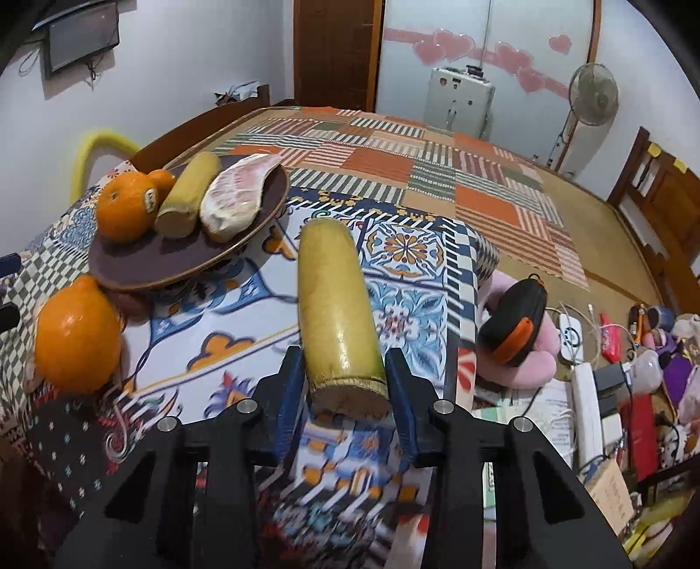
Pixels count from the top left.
which one closer to camera, the patterned cloth at (407, 324) or the point at (457, 124)? -> patterned cloth at (407, 324)
Work out how far the point at (411, 201) is from the camera's viewpoint. (in cm) Digits only. -> 57
Not the pixel distance, the real one: how far is the point at (149, 352) from the patterned cloth at (407, 324), in cm? Digits only. -> 16
Taking the point at (452, 369) as the reference, how far behind it is the point at (435, 228) in depth, in cm? Digits only. -> 8
Please tell me the depth of the point at (337, 495) as seen from the camera. (in cm) Digits only. -> 10
